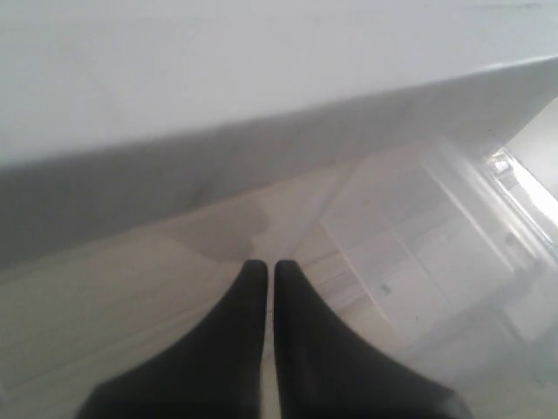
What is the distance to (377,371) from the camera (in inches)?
2.50

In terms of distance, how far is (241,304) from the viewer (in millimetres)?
88

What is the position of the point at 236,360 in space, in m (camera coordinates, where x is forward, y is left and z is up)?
(0.066, 0.006, -0.026)

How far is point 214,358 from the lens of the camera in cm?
6.6

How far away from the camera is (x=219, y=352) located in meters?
0.07

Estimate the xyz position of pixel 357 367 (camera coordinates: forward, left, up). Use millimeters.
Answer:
(64, -12, -26)

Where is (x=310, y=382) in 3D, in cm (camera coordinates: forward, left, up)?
(6.0, -0.5, -2.7)

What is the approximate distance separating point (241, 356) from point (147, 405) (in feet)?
0.07

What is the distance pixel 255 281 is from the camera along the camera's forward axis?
0.10 metres

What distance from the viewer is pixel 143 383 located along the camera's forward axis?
5.7cm

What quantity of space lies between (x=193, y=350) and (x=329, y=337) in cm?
2.3

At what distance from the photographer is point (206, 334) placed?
75 mm

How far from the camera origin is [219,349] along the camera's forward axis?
6.9 cm

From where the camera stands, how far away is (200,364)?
0.210ft
